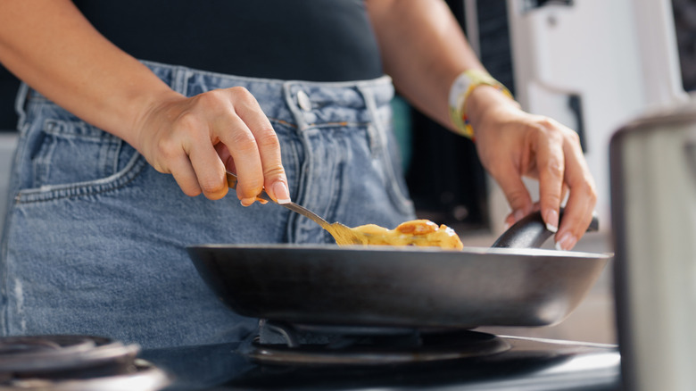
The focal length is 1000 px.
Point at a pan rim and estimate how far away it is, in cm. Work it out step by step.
Position in the image: (411, 250)
Edges: (186, 246), (611, 253)
Size in pixels = sqrt((611 - 186)^2 + (253 - 246)^2) = 425 px
True size: about 22.8 cm
Distance from the camera = focal length * true size / size in pixels = 1000 * 22.8 / 425 = 53.6 cm
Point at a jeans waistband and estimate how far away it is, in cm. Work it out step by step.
Position in the image: (276, 95)
Edges: (24, 85), (388, 101)
Size in pixels = sqrt((388 - 24)^2 + (101 - 85)^2) = 364 px
True size: about 30.1 cm
Distance from the camera = focal length * true size / size in pixels = 1000 * 30.1 / 364 = 82.7 cm
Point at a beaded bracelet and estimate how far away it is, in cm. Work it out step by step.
Position in the image: (464, 93)
Edges: (454, 125), (483, 70)
Size in pixels = sqrt((483 - 454)^2 + (125 - 70)^2) = 62 px
True size: about 5.7 cm
Distance from the camera = focal length * true size / size in pixels = 1000 * 5.7 / 62 = 91.9 cm
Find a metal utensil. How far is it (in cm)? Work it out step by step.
Position in the image: (306, 212)
Edges: (226, 175), (363, 243)
Size in pixels = sqrt((363 - 226)^2 + (243 - 175)^2) = 153 px
True size: about 10.9 cm
Distance from the camera = focal length * true size / size in pixels = 1000 * 10.9 / 153 = 71.2 cm
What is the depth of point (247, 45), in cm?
82.8
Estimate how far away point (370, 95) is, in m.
0.884
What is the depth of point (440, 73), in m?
0.980
